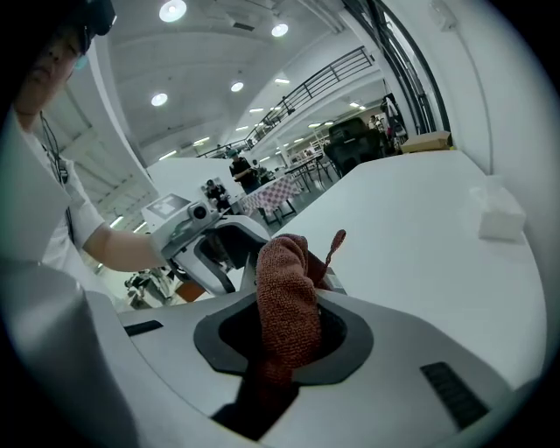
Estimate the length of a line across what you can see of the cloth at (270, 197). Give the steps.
Real size ≈ 38.5 cm
Edge pixels: (263, 185), (277, 208)
Size in pixels = √((277 - 263)² + (208 - 185)²) = 27 px
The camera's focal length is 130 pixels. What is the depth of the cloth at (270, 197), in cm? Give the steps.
Distance = focal length × real size / size in pixels = 130 × 38.5 / 27 = 185.4 cm
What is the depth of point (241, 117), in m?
4.619
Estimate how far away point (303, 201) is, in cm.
271.5
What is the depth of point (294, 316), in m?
0.062
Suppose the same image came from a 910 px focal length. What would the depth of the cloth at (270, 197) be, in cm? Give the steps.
Distance = focal length × real size / size in pixels = 910 × 38.5 / 27 = 1297.6 cm
